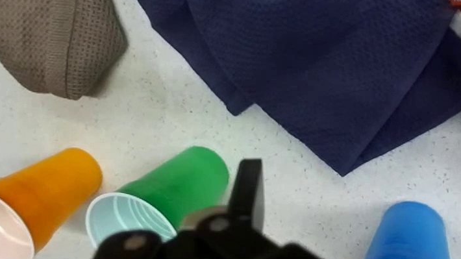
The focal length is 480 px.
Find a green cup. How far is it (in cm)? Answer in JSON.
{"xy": [183, 186], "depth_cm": 41.9}
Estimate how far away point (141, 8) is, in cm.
41.1
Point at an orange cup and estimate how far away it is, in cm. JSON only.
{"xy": [53, 193], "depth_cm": 46.2}
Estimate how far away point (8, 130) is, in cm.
55.7
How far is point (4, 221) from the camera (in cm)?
46.3
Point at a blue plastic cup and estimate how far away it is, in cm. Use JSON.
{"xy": [408, 252], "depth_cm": 35.0}
